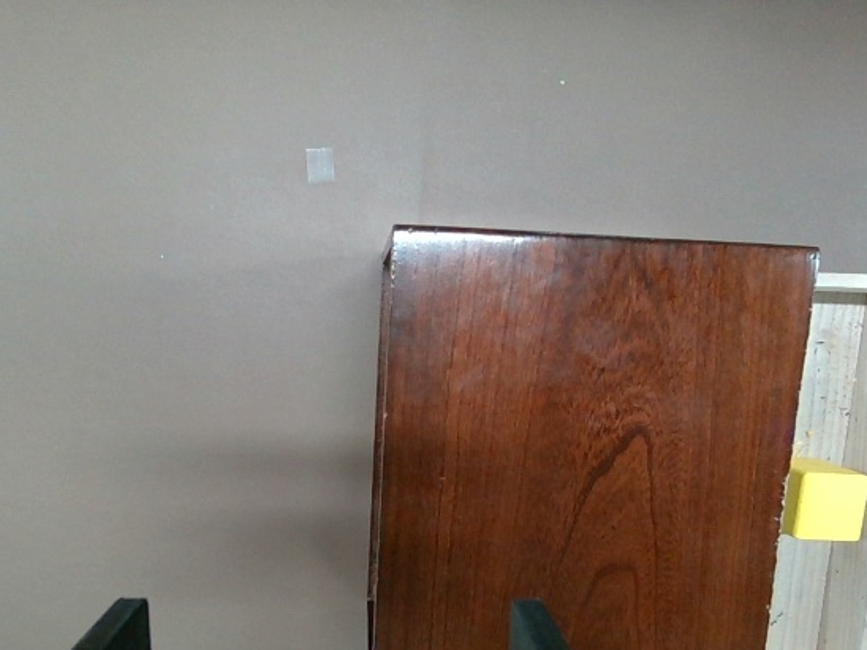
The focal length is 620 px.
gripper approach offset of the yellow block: 10 inches
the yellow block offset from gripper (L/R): right: 13 inches
